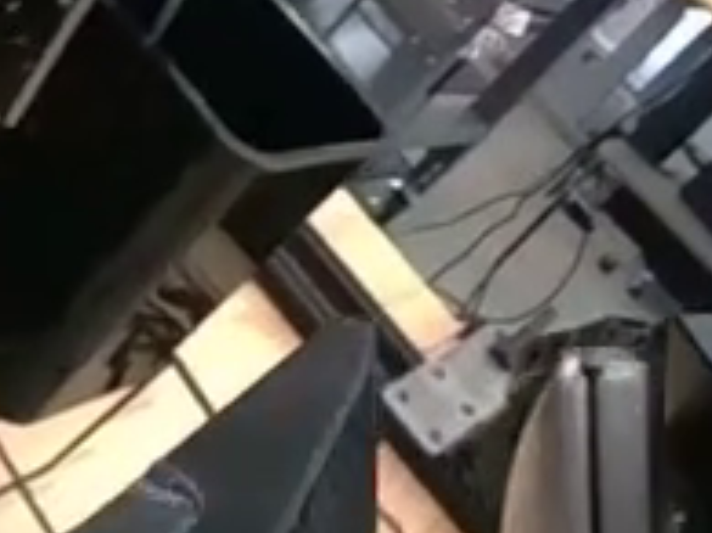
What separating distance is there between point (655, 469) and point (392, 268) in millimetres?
777

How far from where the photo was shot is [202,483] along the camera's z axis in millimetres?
72

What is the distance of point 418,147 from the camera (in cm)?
266.7

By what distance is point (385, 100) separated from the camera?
2326mm

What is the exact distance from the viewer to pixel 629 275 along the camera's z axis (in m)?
1.32

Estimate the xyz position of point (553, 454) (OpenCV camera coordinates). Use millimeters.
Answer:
(18, 17, 108)

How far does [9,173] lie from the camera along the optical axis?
0.35m

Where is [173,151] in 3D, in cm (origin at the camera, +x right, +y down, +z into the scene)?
(-4.9, -3.1, 31.9)

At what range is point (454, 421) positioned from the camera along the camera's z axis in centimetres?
76.1

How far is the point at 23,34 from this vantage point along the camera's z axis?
0.35 meters

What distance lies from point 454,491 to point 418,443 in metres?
0.04

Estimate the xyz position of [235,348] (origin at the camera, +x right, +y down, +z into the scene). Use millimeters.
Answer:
(-69, 47, 700)

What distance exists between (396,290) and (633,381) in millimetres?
755

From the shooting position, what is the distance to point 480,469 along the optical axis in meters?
0.75

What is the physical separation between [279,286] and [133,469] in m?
0.20

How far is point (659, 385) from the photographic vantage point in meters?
0.10
